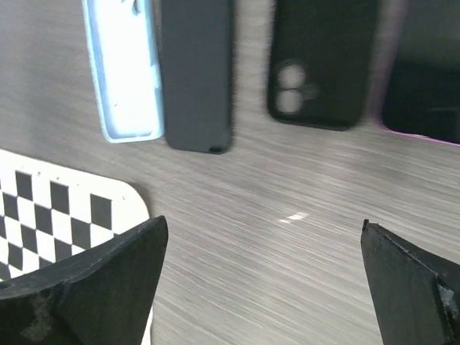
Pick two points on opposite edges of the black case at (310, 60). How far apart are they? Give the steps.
Actual size ~ 7.4 cm
Endpoints: (270, 57), (369, 66)
Apparent size = sqrt((369 - 270)**2 + (66 - 57)**2) = 99 px
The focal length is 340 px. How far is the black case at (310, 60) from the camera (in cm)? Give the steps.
Depth = focal length * actual size / apparent size = 340 * 7.4 / 99 = 25.4 cm
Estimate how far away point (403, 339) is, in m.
0.104
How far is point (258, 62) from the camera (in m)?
0.262
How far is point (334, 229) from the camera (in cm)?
25.9
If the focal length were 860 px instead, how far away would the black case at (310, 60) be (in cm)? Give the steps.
Depth = focal length * actual size / apparent size = 860 * 7.4 / 99 = 64.3 cm
